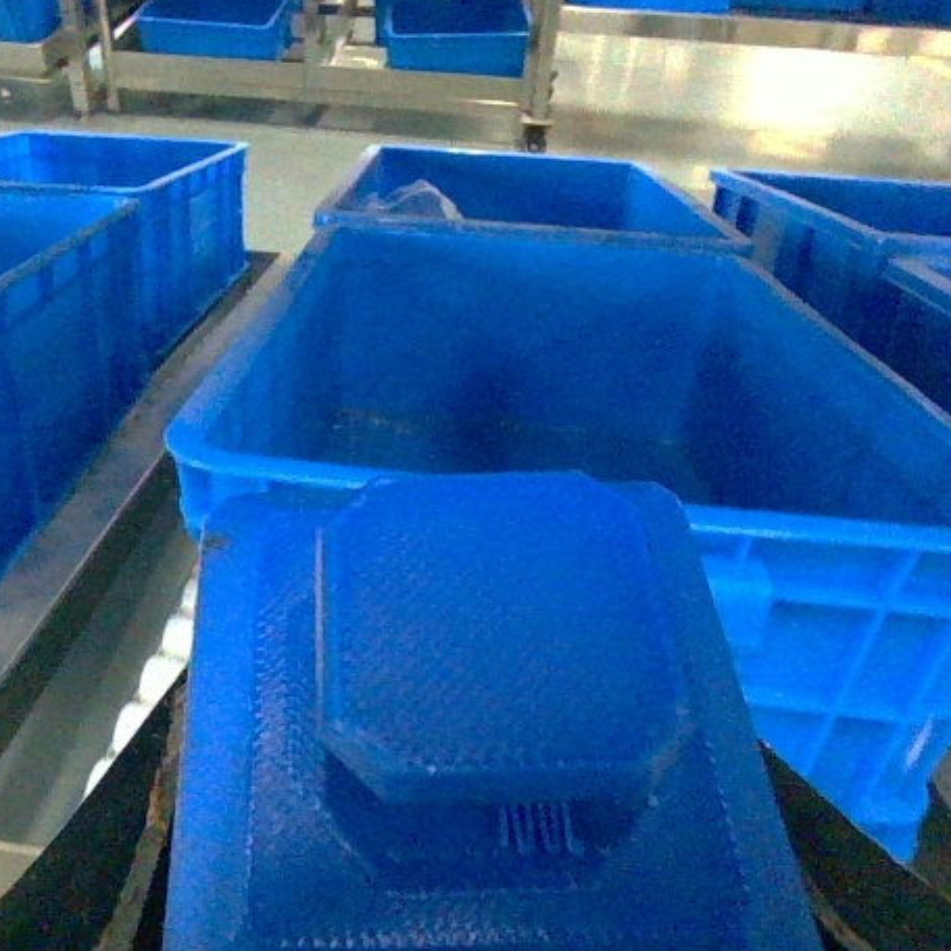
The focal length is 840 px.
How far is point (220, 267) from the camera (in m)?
1.00
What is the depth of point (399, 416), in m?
0.71
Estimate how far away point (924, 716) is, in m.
0.31
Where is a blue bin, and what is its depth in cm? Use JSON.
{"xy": [831, 587], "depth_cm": 28.2}
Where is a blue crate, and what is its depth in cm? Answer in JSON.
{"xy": [395, 795], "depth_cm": 5.9}
